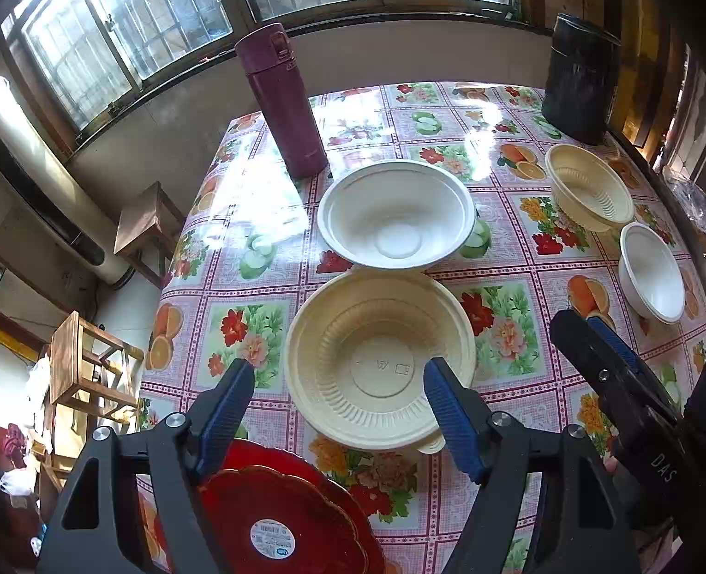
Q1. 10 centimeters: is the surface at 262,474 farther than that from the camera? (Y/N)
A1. Y

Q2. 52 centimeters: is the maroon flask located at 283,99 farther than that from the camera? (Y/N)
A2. N

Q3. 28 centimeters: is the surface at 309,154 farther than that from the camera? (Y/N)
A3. Y

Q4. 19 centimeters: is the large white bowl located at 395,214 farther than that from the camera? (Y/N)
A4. Y

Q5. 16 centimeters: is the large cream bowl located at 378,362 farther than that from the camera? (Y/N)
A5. Y

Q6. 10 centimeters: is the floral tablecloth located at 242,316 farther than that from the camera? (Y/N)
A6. Y

